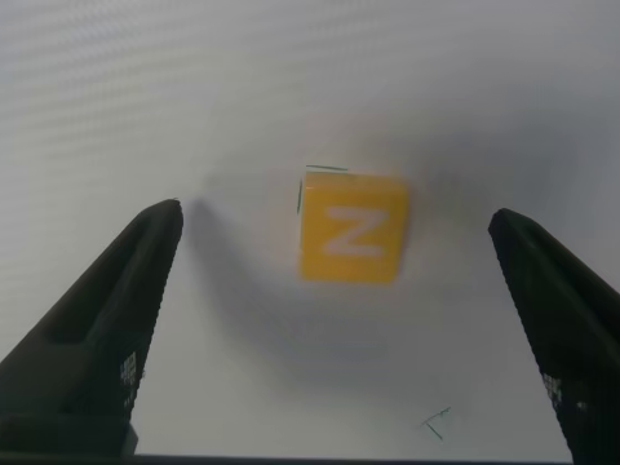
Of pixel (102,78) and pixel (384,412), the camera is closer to pixel (102,78).
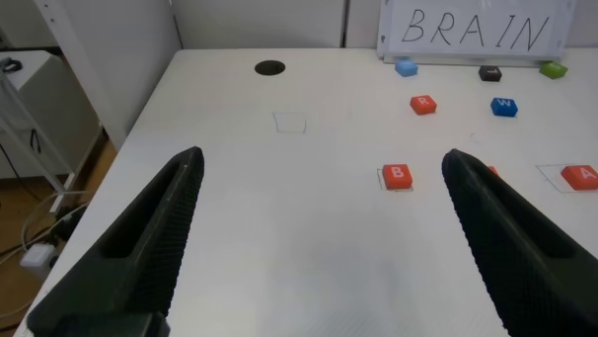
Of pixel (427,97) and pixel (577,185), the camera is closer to pixel (577,185).
